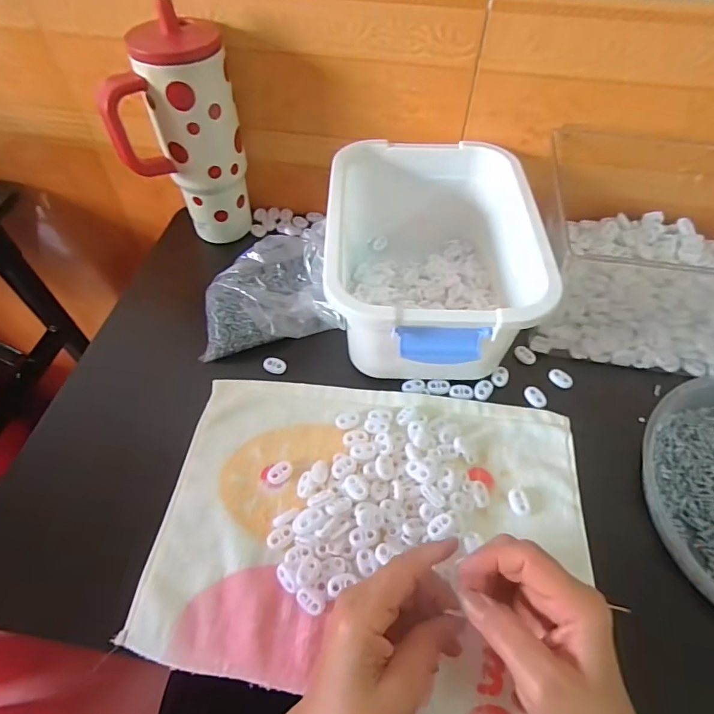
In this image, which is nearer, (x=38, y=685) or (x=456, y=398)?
(x=456, y=398)

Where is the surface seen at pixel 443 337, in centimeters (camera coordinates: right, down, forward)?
(7.1, -1.6, 37.1)

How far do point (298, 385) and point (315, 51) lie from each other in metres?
0.337

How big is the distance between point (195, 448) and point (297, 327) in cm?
14.6

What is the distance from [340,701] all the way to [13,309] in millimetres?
1203

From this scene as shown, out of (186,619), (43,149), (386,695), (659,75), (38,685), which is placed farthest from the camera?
(38,685)

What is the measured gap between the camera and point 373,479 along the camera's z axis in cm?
37.7

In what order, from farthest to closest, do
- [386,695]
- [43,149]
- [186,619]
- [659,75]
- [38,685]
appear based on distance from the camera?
[38,685] > [43,149] > [659,75] > [186,619] > [386,695]

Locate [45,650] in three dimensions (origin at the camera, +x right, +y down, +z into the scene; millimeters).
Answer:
(-623, 588, 910)

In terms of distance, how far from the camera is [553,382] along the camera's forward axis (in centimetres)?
45.0

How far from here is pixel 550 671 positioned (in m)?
0.236

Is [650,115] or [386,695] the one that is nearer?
[386,695]

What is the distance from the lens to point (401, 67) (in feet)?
1.466

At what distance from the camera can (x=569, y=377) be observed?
44.8 centimetres

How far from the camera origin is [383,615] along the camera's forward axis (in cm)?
26.4

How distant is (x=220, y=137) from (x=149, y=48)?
91mm

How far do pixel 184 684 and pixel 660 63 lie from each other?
78.6 centimetres

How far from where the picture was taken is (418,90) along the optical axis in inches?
18.14

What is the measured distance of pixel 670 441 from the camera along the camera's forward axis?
40.4cm

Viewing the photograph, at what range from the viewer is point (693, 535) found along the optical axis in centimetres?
36.0

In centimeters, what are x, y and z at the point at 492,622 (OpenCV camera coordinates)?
(7.8, 15.3, 26.0)

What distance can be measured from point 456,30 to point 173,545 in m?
0.509
